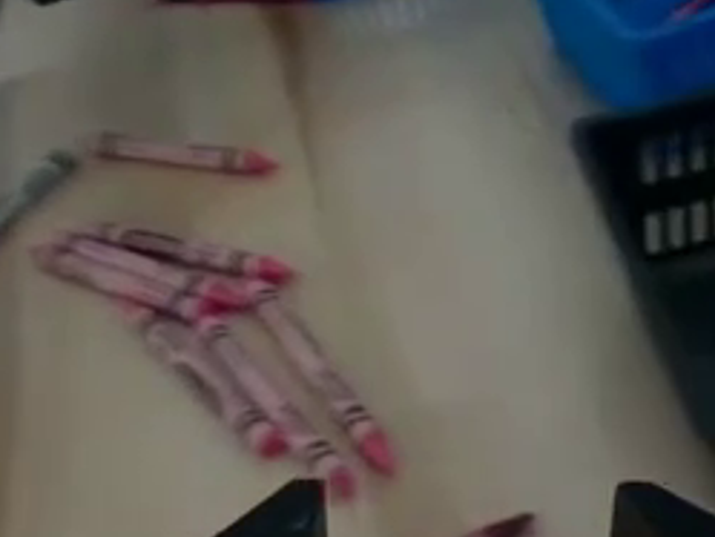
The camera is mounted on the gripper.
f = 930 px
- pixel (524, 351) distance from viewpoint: 27.3 centimeters
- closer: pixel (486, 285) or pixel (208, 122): pixel (486, 285)
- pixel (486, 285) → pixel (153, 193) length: 14.6 centimeters
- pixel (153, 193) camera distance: 37.1 centimeters
